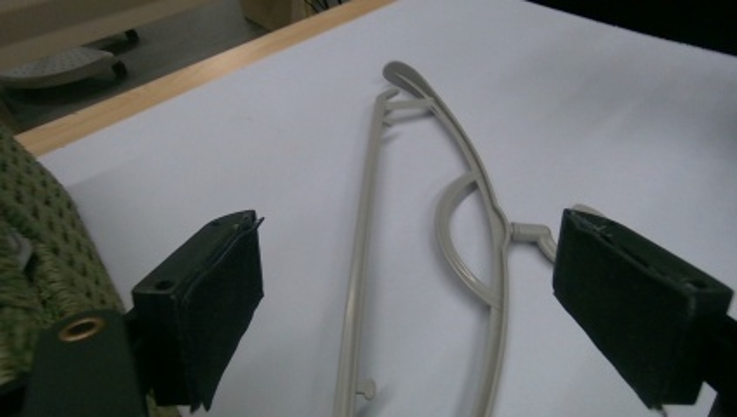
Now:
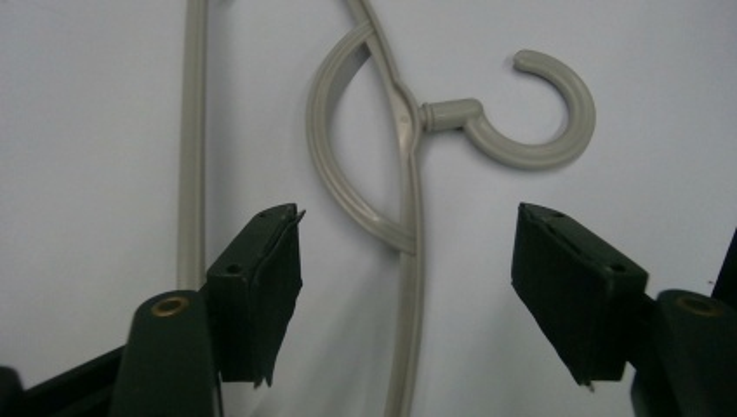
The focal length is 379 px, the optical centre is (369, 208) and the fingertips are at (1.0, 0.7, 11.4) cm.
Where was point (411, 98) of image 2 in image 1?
[503, 216]
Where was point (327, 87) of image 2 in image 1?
[449, 201]
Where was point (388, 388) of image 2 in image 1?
[475, 398]
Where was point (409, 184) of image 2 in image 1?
[499, 267]
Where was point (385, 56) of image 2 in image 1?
[488, 189]
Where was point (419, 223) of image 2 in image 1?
[505, 291]
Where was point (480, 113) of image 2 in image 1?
[549, 235]
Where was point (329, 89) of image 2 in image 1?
[451, 202]
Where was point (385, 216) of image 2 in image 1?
[481, 282]
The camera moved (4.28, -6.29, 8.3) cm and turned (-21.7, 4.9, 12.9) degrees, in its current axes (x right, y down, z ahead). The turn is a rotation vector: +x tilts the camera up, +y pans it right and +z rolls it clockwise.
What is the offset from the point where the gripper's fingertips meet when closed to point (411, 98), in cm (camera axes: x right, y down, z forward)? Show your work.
Match in image 1: (503, 216)
Lens distortion: small
Without the rotation = (503, 216) rotated by (21.7, -4.9, -12.9) degrees = (458, 40)
Disparity in y = 40 − 98 = -58 px
Pixels from centre = 40 − 208 = -168 px
Depth = (focal length × move down − pixels from centre × move ahead) / disparity = (379 × (-6.29) − (-168) × 8.3) / (-58) = (-2383.91 − (-1394.4)) / (-58) = -989.51 / (-58) = 17.1 cm
Right of the camera = (x − centre x) × depth / focal length = (411 − 369) × 17.1 / 379 = 1.9 cm
Down from the camera = (y − centre y) × depth / focal length = (98 − 208) × 17.1 / 379 = -5.0 cm
Offset = (right, down, depth) − fingertips = (1.9, -5.0, 17.1) − (1.0, 0.7, 11.4) = (0.9, -5.7, 5.7) cm
Between the fingers? no
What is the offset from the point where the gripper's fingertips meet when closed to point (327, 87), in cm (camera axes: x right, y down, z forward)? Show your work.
Match in image 1: (449, 201)
Lens distortion: small
Without the rotation = (449, 201) rotated by (21.7, -4.9, -12.9) degrees = (400, 35)
Disparity in x = 400 − 327 = 73 px
Pixels from centre = 400 − 369 = 31 px
Depth = (focal length × move right − pixels from centre × move ahead) / disparity = (379 × 4.28 − 31 × 8.3) / 73 = (1622.12 − 257.3) / 73 = 1364.82 / 73 = 18.7 cm
Right of the camera = (x − centre x) × depth / focal length = (327 − 369) × 18.7 / 379 = -2.1 cm
Down from the camera = (y − centre y) × depth / focal length = (87 − 208) × 18.7 / 379 = -6.0 cm
Offset = (right, down, depth) − fingertips = (-2.1, -6.0, 18.7) − (1.0, 0.7, 11.4) = (-3.1, -6.7, 7.3) cm
Between the fingers? no
